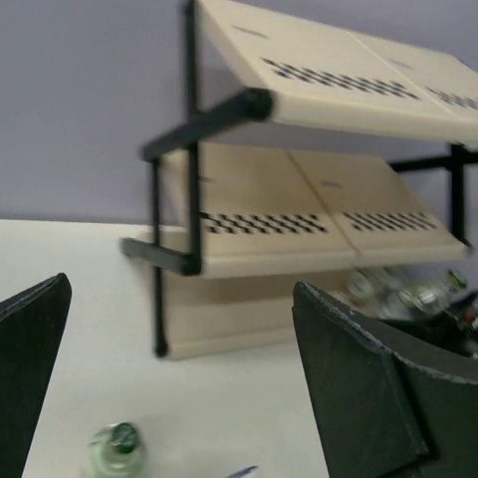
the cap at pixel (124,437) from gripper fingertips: 26.2 cm
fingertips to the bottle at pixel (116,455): 27.1 cm
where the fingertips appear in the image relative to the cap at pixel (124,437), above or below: above
